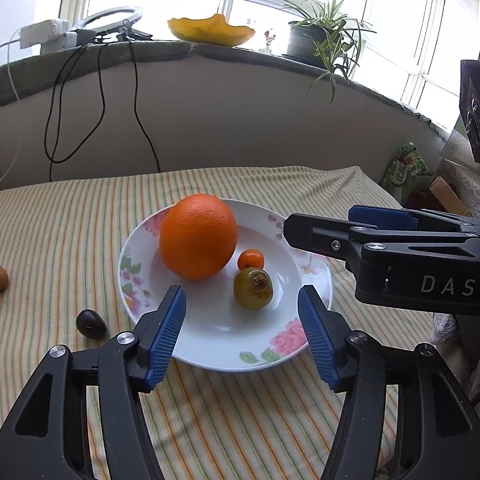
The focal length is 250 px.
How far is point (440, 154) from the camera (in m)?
0.826
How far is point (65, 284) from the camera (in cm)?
17.6
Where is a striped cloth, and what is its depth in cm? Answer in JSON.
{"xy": [270, 423], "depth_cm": 12.7}
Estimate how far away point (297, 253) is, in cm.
23.0
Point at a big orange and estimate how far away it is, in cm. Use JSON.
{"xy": [199, 229], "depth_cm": 17.6}
